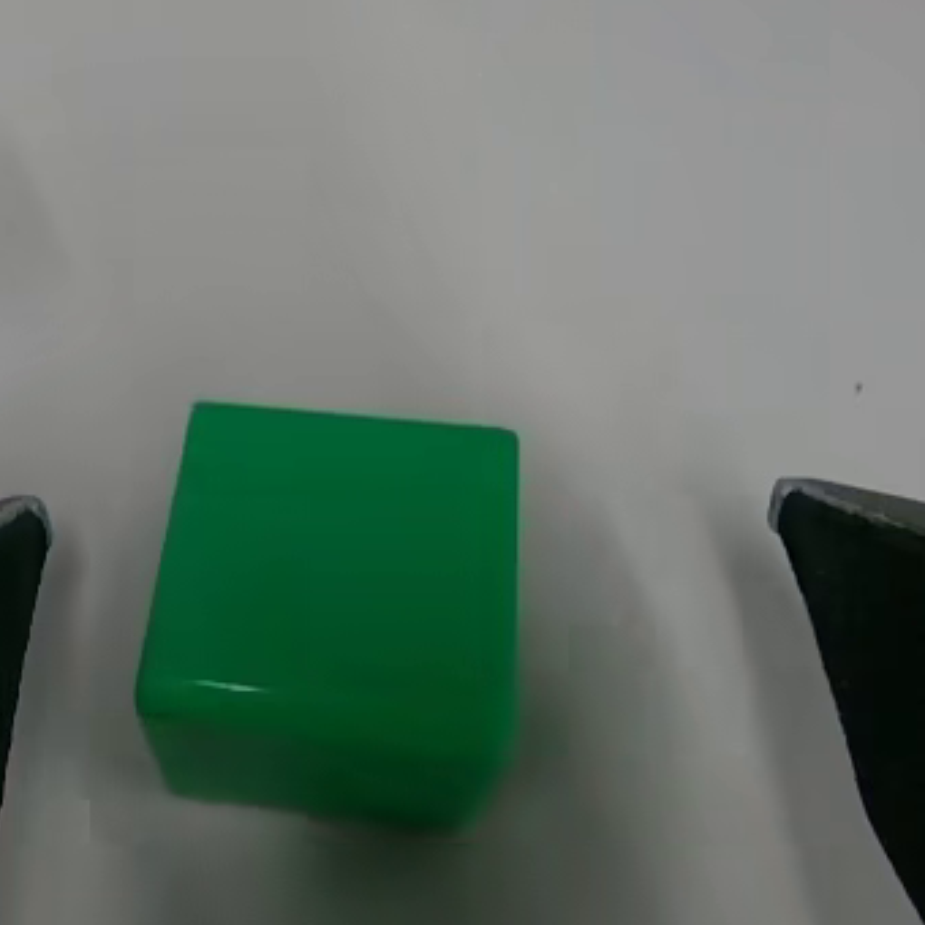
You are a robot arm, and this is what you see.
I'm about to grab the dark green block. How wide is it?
2.8 centimeters
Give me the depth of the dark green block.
8.2 centimeters
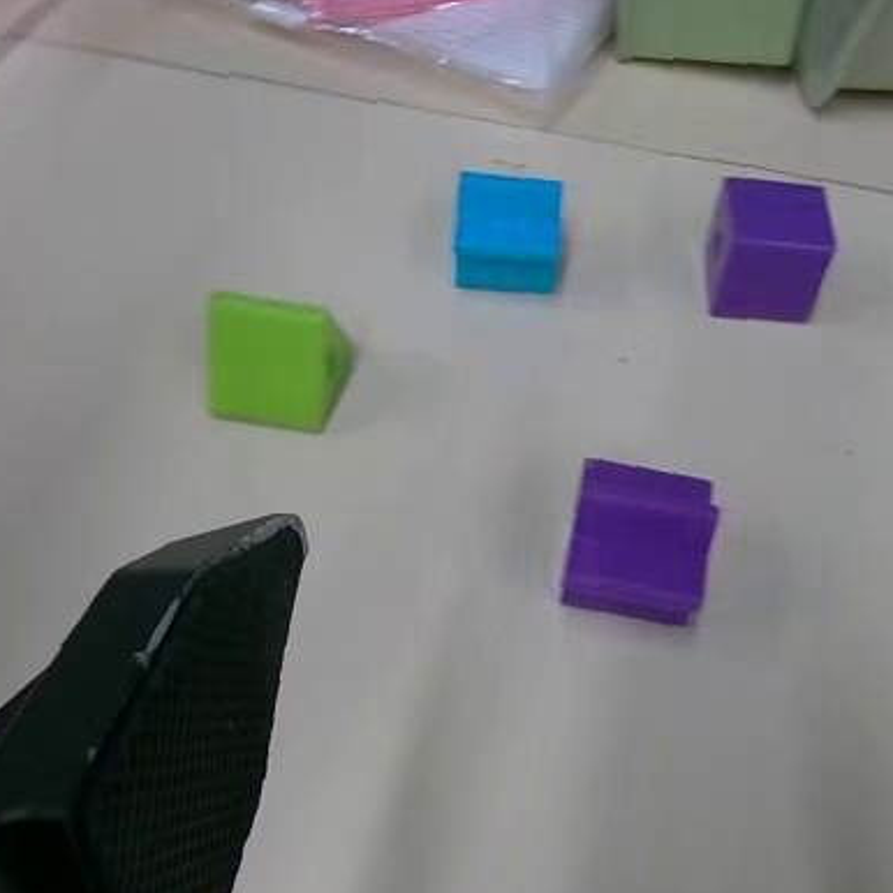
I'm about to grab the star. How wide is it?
2.8 centimeters
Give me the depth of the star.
18.7 centimeters
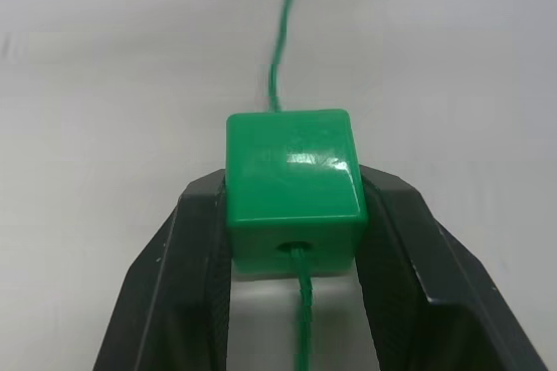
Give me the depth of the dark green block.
7.9 centimeters
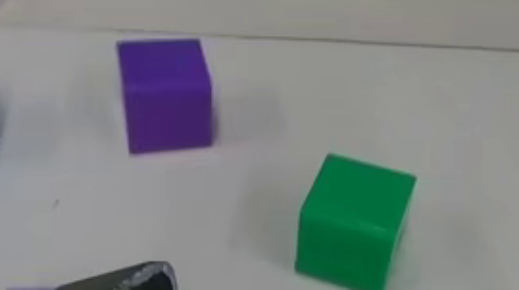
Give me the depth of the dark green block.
20.9 centimeters
